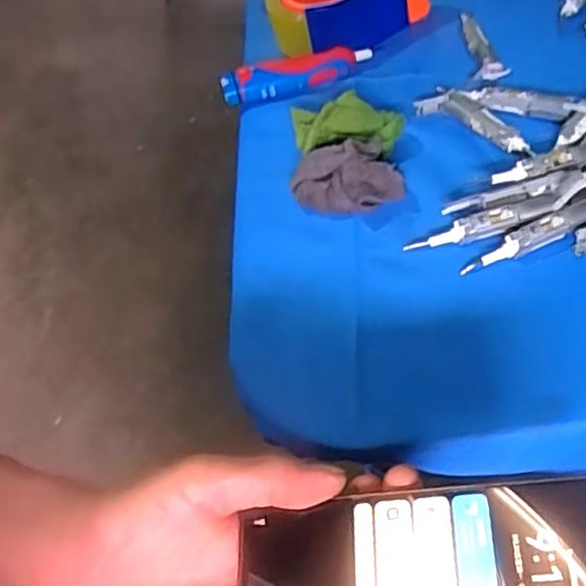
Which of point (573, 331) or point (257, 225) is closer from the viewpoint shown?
point (573, 331)

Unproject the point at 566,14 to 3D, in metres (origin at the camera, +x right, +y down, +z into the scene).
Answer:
(0.279, -0.284, 0.646)

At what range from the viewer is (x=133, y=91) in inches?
74.22

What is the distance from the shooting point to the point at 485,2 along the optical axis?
71.0cm

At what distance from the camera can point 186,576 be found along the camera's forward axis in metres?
0.305

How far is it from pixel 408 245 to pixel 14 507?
12.23 inches

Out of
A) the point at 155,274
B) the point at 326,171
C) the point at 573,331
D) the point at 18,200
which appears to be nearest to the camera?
the point at 573,331

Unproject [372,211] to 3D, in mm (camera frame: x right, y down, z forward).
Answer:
(66, -65, 530)

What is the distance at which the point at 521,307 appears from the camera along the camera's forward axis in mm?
451

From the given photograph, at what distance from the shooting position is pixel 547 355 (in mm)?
423

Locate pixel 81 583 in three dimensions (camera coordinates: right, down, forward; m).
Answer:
(-0.092, 0.130, 0.308)

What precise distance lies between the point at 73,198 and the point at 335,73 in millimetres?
1118

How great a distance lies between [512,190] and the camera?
19.64 inches

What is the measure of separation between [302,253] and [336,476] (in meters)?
0.255

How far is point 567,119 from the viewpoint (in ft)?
1.769

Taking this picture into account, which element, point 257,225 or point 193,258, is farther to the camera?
point 193,258

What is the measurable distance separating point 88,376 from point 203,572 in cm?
116.6

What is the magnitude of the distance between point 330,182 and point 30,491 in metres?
0.311

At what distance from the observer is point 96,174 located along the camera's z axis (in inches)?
67.69

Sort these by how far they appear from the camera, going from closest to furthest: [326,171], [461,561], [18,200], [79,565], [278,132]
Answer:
1. [461,561]
2. [79,565]
3. [326,171]
4. [278,132]
5. [18,200]

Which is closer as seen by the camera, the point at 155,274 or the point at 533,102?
the point at 533,102

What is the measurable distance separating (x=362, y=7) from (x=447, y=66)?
0.347 feet

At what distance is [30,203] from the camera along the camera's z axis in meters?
1.621
